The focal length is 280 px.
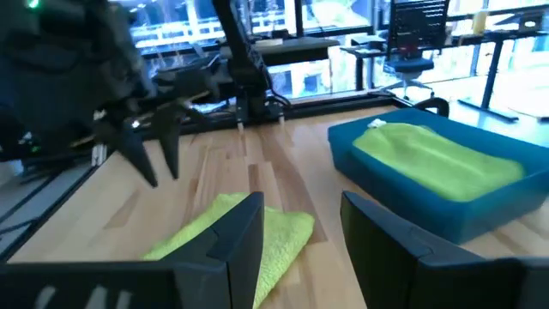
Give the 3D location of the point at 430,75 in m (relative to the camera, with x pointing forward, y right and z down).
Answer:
(3.609, 1.968, -1.033)

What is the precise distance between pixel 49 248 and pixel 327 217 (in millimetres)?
371

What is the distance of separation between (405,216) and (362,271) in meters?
0.28

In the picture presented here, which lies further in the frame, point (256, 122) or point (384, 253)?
point (256, 122)

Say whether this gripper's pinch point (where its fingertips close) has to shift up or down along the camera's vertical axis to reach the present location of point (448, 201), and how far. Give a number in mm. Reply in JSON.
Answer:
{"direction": "down", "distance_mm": 27}

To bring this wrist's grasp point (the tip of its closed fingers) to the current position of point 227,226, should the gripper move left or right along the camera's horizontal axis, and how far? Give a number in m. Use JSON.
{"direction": "left", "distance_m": 0.024}

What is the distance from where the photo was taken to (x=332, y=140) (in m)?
0.45

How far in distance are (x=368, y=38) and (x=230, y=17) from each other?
2.27m

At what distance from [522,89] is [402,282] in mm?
4419

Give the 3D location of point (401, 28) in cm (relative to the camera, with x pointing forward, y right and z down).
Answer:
(211.3, 92.9, -96.7)

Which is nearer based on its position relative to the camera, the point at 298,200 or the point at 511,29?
the point at 298,200

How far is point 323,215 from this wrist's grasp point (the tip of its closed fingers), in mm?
273

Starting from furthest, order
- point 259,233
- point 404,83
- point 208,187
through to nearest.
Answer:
point 404,83, point 208,187, point 259,233

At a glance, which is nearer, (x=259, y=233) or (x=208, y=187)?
(x=259, y=233)

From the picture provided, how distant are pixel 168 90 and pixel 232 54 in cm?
37.6

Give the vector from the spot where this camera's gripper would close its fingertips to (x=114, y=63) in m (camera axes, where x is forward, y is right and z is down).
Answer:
(0.105, -0.139, -0.090)

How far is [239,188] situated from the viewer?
1.489 ft

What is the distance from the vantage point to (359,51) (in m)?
2.41

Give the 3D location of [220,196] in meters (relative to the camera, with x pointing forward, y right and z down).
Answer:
(0.423, -0.091, 0.063)

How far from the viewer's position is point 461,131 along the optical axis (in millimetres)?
429

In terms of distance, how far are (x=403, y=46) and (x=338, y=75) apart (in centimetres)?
84.1

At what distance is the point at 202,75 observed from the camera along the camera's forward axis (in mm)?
305

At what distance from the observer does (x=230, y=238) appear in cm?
6.7

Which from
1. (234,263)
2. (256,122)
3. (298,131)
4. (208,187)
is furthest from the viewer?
(256,122)

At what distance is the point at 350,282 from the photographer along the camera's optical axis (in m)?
0.27

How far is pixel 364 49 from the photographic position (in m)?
2.39

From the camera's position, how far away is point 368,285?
0.267ft
